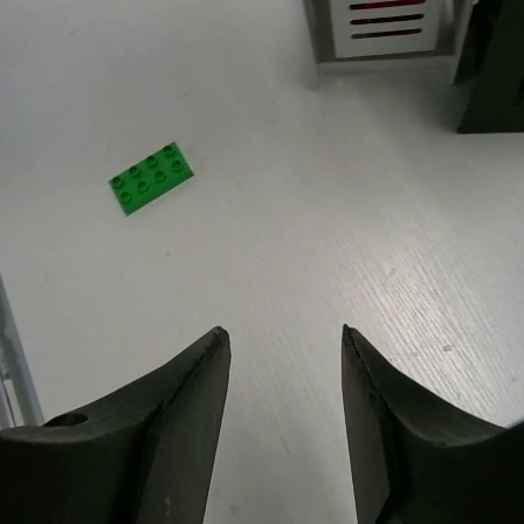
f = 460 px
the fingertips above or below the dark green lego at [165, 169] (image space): below
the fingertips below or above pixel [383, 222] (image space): below
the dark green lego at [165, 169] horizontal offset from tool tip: 0.107 m to the left
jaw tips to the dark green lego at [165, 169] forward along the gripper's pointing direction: 0.225 m
